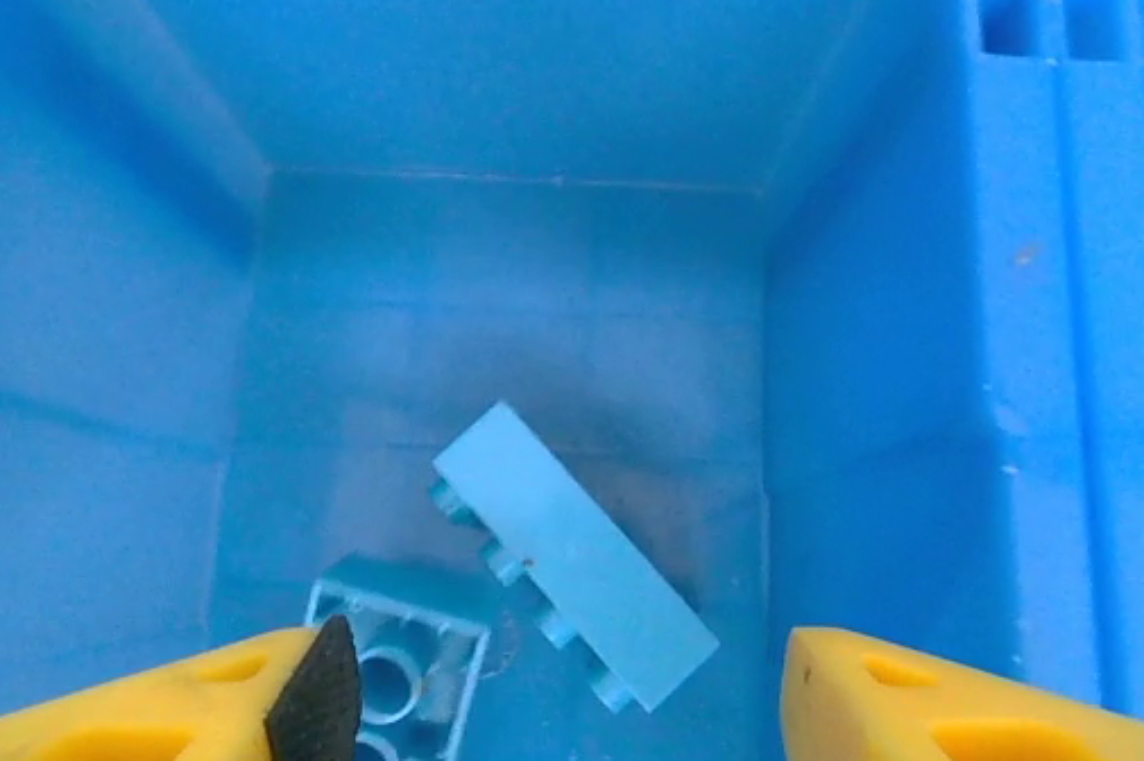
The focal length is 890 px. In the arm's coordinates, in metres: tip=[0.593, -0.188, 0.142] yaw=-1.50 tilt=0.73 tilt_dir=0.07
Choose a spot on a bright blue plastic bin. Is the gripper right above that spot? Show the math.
Bright blue plastic bin: pixel (284, 137)
Spot straight below the gripper: (561, 643)
Offset right in the image ≈ -0.063 m
Offset up in the image ≈ 0.110 m
Image right, in the arm's axes = (cos(yaw), sin(yaw)) = (cos(-1.50), sin(-1.50)) = (0.071, -0.997)
Image up, in the arm's axes = (-sin(yaw), cos(yaw)) = (0.997, 0.071)
Move = offset right · image right + offset up · image up = -0.063 · (0.071, -0.997) + 0.110 · (0.997, 0.071) = (0.105, 0.071) m
Target = tip + move = (0.593, -0.188) + (0.105, 0.071) = (0.698, -0.117) m
Length of the move = √(0.105² + 0.071²) = 0.127 m
Lined up (within 0.02 m)? 0.127 ≥ 0.02, so no
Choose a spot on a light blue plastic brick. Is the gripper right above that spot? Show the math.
Light blue plastic brick: pixel (501, 483)
Spot straight below the gripper: (561, 643)
Offset right in the image ≈ -0.012 m
Offset up in the image ≈ 0.030 m
Image right, in the arm's axes = (cos(yaw), sin(yaw)) = (cos(-1.50), sin(-1.50)) = (0.071, -0.997)
Image up, in the arm's axes = (-sin(yaw), cos(yaw)) = (0.997, 0.071)
Move = offset right · image right + offset up · image up = -0.012 · (0.071, -0.997) + 0.030 · (0.997, 0.071) = (0.029, 0.014) m
Target = tip + move = (0.593, -0.188) + (0.029, 0.014) = (0.622, -0.174) m
Length of the move = √(0.029² + 0.014²) = 0.032 m
Lined up (within 0.02 m)? 0.032 ≥ 0.02, so no
